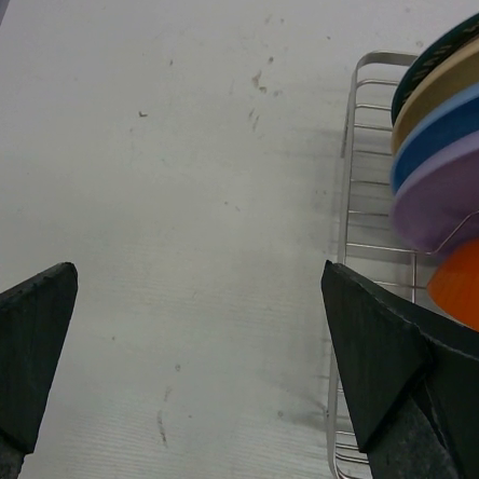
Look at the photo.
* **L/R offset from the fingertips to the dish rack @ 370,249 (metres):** right by 0.15
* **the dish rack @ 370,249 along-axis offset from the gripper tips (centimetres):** 16
